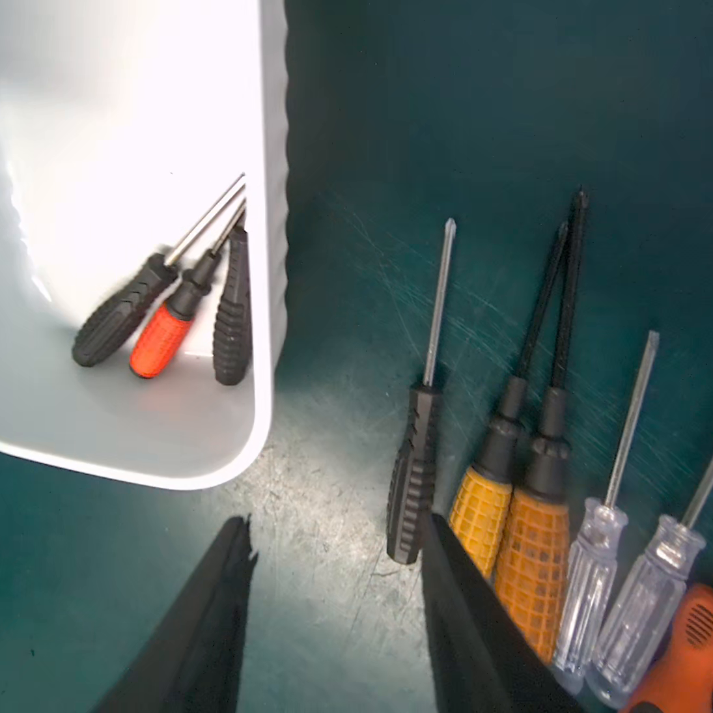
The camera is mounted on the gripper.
[request] Is the screwdriver at <410, 497> on the left or right of the gripper as seen in the photo?
[reply] right
[request] Measured only along the gripper's pointing direction, how far away from the fingertips is the screwdriver at <410, 497>? In centimeters, please.
[reply] 7.5
[request] Which way must you shift to be aligned with the orange handle at <163, 336>: left or right?
[reply] left
[request] Distance the end effector must still advance to draw even with the orange handle at <163, 336>? In centimeters, please.
[reply] 11.7
